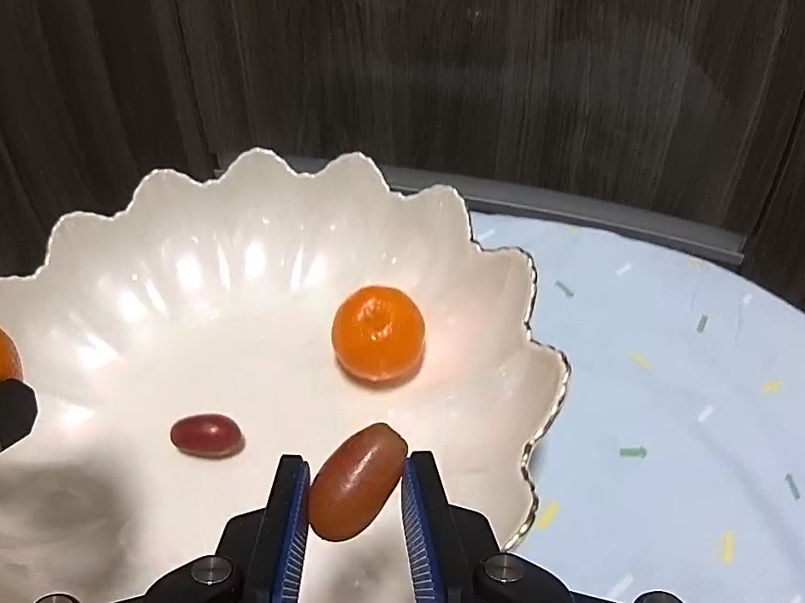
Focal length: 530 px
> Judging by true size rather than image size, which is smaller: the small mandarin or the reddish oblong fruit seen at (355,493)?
the reddish oblong fruit
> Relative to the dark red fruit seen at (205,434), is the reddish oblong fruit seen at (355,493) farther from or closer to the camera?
closer
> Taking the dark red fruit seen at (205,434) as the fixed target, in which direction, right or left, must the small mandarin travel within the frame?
left
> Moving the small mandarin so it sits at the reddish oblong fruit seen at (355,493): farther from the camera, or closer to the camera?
closer
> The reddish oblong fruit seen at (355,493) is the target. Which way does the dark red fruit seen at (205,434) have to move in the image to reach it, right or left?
right
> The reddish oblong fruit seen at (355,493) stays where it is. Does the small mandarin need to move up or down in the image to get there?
down
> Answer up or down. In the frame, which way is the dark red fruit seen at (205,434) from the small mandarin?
down
